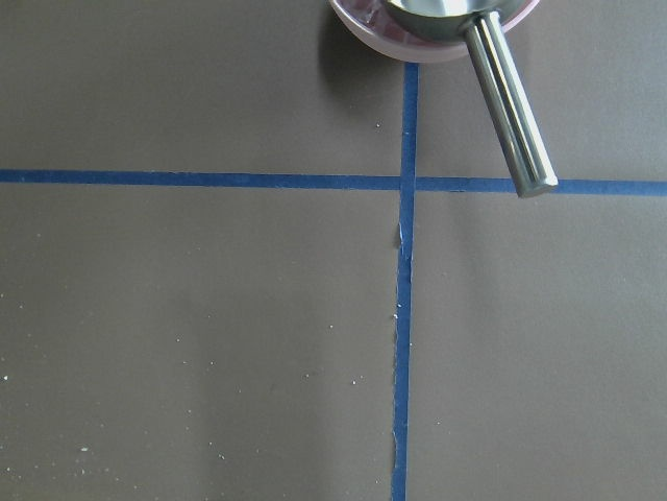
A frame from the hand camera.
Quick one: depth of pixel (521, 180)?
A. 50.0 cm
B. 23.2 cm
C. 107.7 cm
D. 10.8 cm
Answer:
B
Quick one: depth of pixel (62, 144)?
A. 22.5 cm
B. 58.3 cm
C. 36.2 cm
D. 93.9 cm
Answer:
C
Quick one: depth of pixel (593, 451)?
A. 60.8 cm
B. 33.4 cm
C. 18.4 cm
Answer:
B
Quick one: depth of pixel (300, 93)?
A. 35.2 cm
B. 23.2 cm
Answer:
A
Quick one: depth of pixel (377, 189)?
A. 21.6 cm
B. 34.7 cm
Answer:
B
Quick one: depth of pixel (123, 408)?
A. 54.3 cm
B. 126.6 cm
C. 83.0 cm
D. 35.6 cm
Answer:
D
